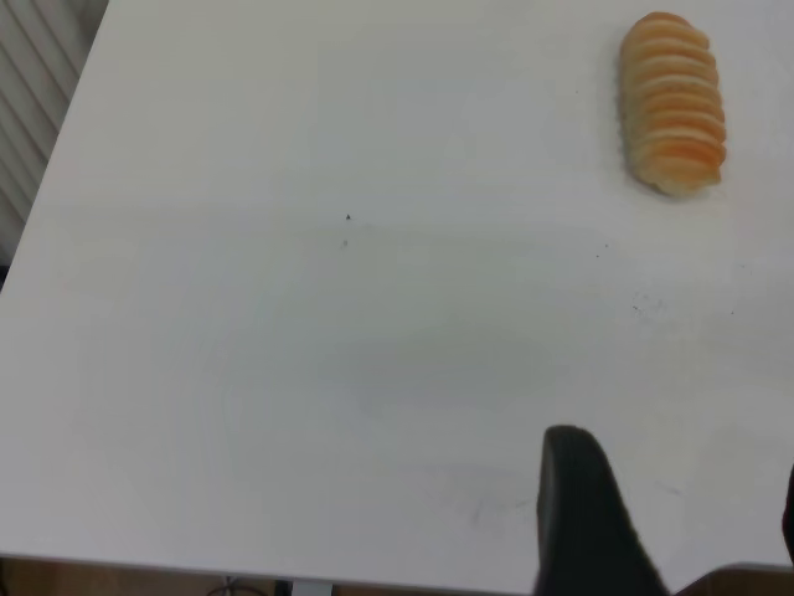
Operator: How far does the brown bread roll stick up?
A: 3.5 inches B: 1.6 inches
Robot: B
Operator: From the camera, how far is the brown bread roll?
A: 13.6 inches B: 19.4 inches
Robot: B
